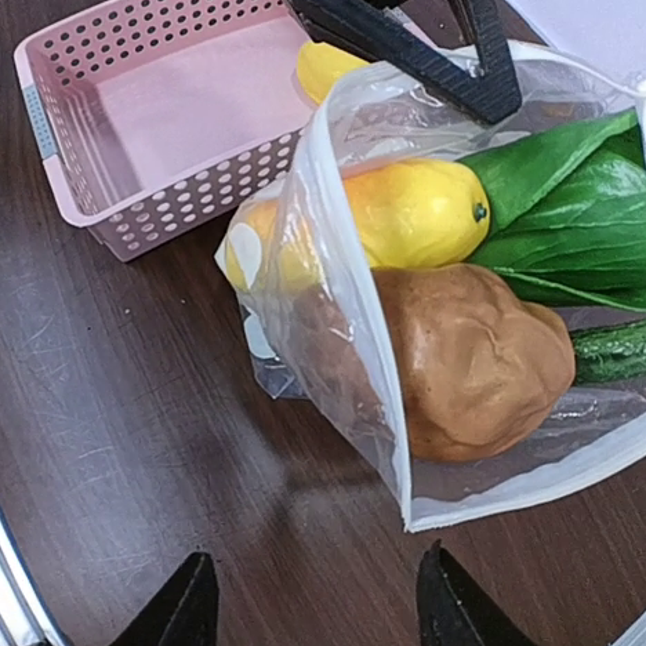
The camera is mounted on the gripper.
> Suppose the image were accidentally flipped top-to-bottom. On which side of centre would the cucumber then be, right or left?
Right
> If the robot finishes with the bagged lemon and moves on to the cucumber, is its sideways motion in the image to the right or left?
Right
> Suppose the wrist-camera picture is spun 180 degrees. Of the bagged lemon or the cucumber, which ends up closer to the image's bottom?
The bagged lemon
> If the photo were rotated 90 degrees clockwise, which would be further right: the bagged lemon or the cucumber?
The bagged lemon
